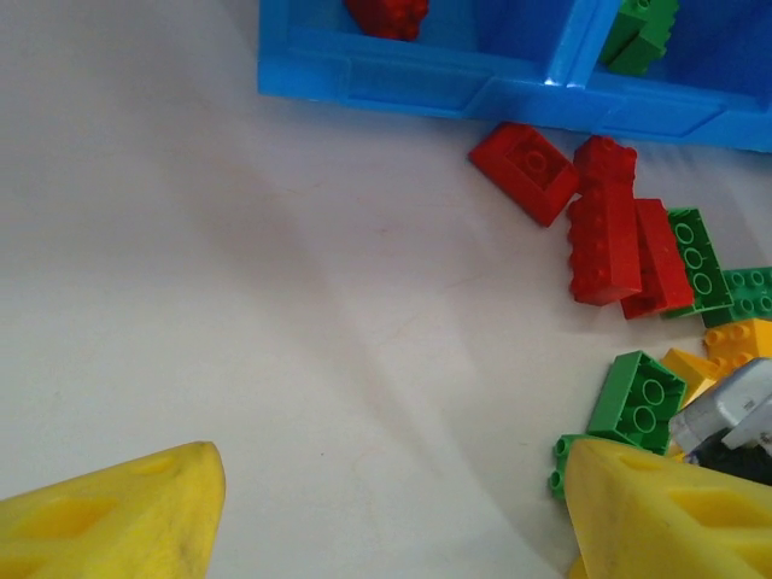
Reading this image like a line of English text, which would you reach first, the red studded plastic brick at (384, 18) or the green lego at (695, 247)? the red studded plastic brick
In the camera image, does the red lego at (515, 157) fail to be on the gripper's left? yes
If a horizontal line sweeps up the photo from its bottom edge, which would it touch first, the red studded plastic brick at (384, 18) or the green lego at (695, 247)? the green lego
Which direction, left or right, in the image should the green lego at (695, 247) be carried to place it onto the red lego at (515, 157)? left
